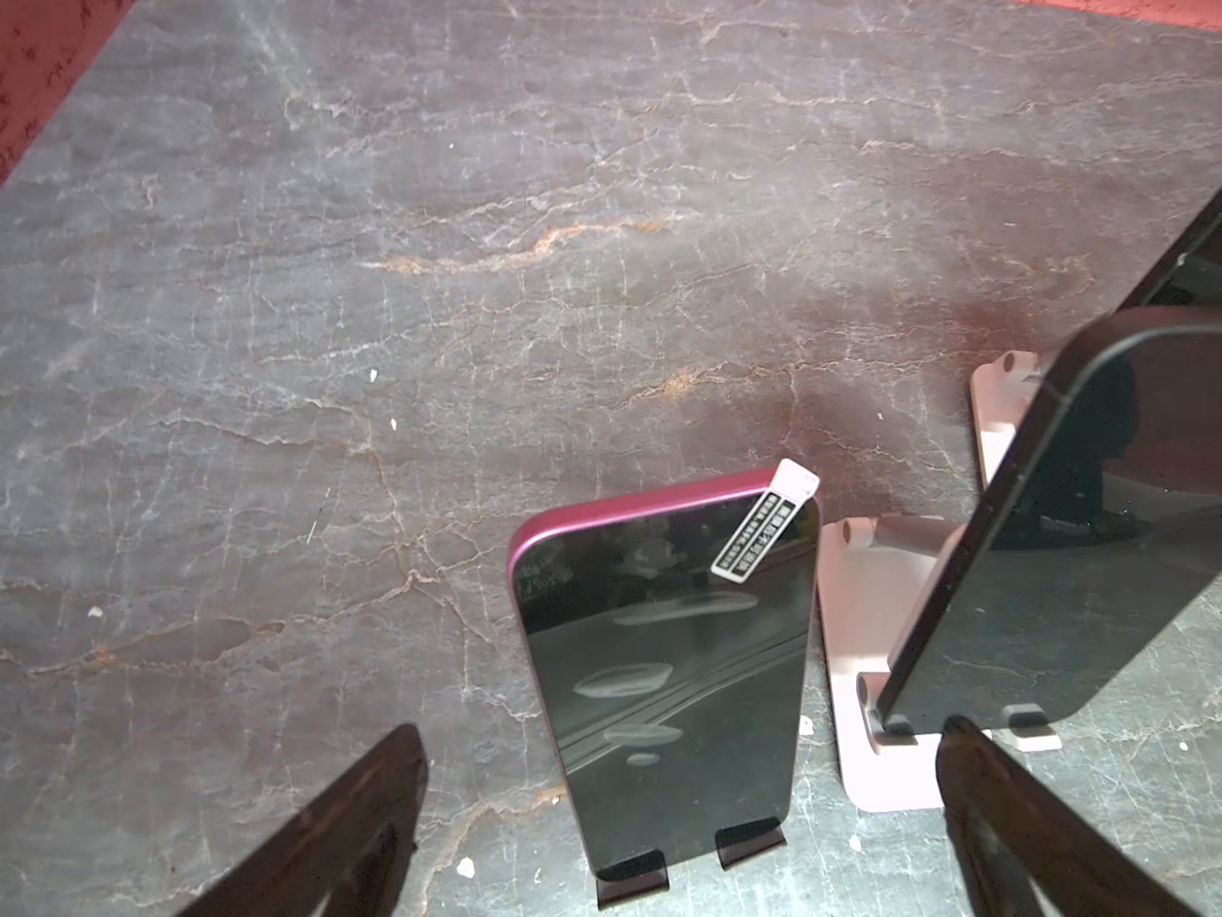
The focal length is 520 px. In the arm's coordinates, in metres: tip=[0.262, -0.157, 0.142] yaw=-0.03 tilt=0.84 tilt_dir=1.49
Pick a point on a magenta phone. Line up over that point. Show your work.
Magenta phone: pixel (669, 674)
Where the gripper would land: (665, 728)
Offset right in the image ≈ 0.001 m
Offset up in the image ≈ 0.013 m
Image right, in the arm's axes = (cos(yaw), sin(yaw)) = (cos(-0.03), sin(-0.03)) = (1.000, -0.030)
Image up, in the arm's axes = (-sin(yaw), cos(yaw)) = (0.030, 1.000)
Move = offset right * image right + offset up * image up = 0.001 * (1.000, -0.030) + 0.013 * (0.030, 1.000) = (0.001, 0.013) m
New position = tip + move = (0.262, -0.157) + (0.001, 0.013) = (0.263, -0.144) m
Distance to move = sqrt(0.001^2 + 0.013^2) = 0.013 m
Lined up before the move (within 0.02 m)? 0.013 < 0.02, so yes
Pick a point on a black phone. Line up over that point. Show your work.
Black phone: pixel (1104, 555)
Where the gripper would land: (665, 728)
Offset right in the image ≈ 0.105 m
Offset up in the image ≈ 0.037 m
Image right, in the arm's axes = (cos(yaw), sin(yaw)) = (cos(-0.03), sin(-0.03)) = (1.000, -0.030)
Image up, in the arm's axes = (-sin(yaw), cos(yaw)) = (0.030, 1.000)
Move = offset right * image right + offset up * image up = 0.105 * (1.000, -0.030) + 0.037 * (0.030, 1.000) = (0.106, 0.034) m
New position = tip + move = (0.262, -0.157) + (0.106, 0.034) = (0.368, -0.123) m
Distance to move = sqrt(0.106^2 + 0.034^2) = 0.111 m
Lined up before the move (within 0.02 m)? 0.111 >= 0.02, so no
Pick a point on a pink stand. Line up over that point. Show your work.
Pink stand: pixel (856, 636)
Where the gripper would land: (665, 728)
Offset right in the image ≈ 0.088 m
Offset up in the image ≈ 0.028 m
Image right, in the arm's axes = (cos(yaw), sin(yaw)) = (cos(-0.03), sin(-0.03)) = (1.000, -0.030)
Image up, in the arm's axes = (-sin(yaw), cos(yaw)) = (0.030, 1.000)
Move = offset right * image right + offset up * image up = 0.088 * (1.000, -0.030) + 0.028 * (0.030, 1.000) = (0.089, 0.025) m
New position = tip + move = (0.262, -0.157) + (0.089, 0.025) = (0.351, -0.132) m
Distance to move = sqrt(0.089^2 + 0.025^2) = 0.092 m
Lined up before the move (within 0.02 m)? 0.092 >= 0.02, so no
